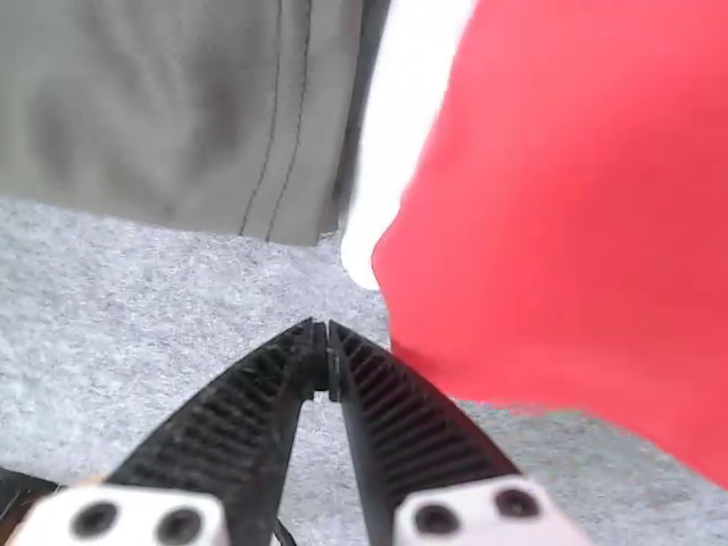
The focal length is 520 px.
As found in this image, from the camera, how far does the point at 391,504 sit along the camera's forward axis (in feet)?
0.262

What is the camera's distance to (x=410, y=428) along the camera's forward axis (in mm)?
96

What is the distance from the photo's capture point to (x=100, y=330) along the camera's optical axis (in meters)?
0.203

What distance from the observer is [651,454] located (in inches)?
8.19

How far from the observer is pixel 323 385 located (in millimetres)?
128

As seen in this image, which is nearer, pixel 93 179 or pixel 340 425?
pixel 93 179

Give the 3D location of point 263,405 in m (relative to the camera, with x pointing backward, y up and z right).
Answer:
(-0.101, -0.027, -0.018)

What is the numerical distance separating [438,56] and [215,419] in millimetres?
86

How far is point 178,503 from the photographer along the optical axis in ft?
0.245

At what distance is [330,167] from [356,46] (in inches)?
1.24

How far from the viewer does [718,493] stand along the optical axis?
0.715 feet

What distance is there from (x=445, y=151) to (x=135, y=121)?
0.303 ft

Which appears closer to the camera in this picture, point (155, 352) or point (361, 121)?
point (361, 121)

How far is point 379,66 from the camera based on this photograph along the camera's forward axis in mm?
121

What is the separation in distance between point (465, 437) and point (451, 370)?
3.4 centimetres

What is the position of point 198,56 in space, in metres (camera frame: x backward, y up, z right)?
(-0.135, 0.055, -0.041)

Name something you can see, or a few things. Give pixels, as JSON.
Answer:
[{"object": "red shirt", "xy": [569, 193]}]

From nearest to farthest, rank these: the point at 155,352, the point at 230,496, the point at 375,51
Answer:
the point at 230,496, the point at 375,51, the point at 155,352
